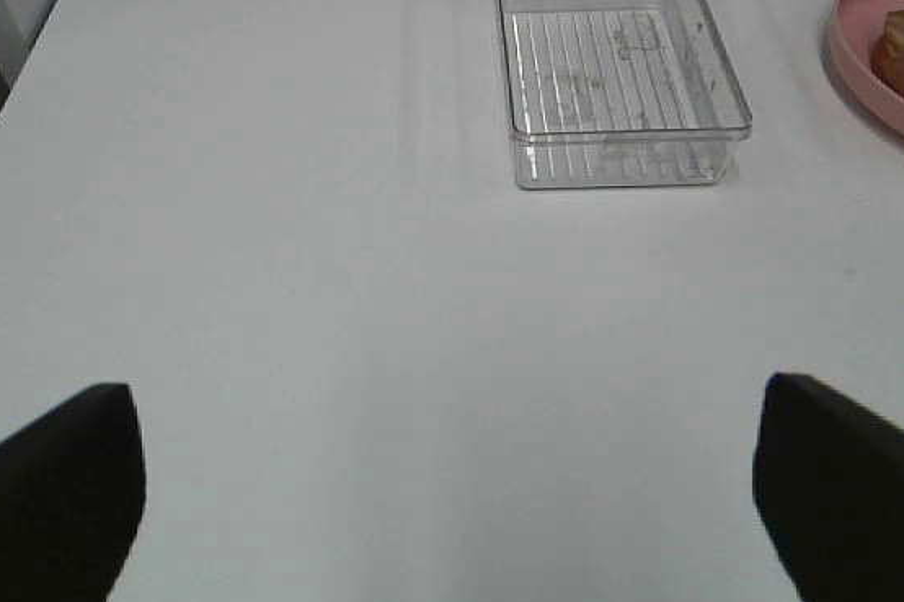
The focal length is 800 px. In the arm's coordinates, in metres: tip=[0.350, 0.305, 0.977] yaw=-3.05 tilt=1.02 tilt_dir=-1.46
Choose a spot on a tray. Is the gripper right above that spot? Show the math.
Tray: pixel (713, 49)
Where the gripper would land: below the picture
Error right in the picture ≈ 0.159 m
Error up in the picture ≈ 0.335 m
Picture right, in the arm's axes = (cos(yaw), sin(yaw)) = (cos(-3.05), sin(-3.05)) = (-0.996, -0.091)
Picture up, in the arm's axes = (-sin(yaw), cos(yaw)) = (0.091, -0.996)
Move = error right × picture right + error up × picture up = 0.159 × (-0.996, -0.091) + 0.335 × (0.091, -0.996) = (-0.128, -0.348) m
New position = tip + move = (0.350, 0.305) + (-0.128, -0.348) = (0.222, -0.043) m
Distance to move = √((-0.128)² + (-0.348)²) = 0.371 m
Lined up (within 0.02 m)? 0.371 ≥ 0.02, so no
